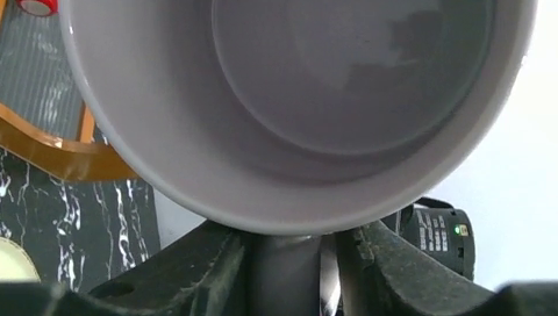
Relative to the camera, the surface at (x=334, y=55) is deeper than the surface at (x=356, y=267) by 4.3 centimeters.
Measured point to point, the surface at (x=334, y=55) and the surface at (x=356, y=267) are 6.4 centimeters apart.
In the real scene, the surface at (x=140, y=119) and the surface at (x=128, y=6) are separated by 2.5 centimeters, point to point.
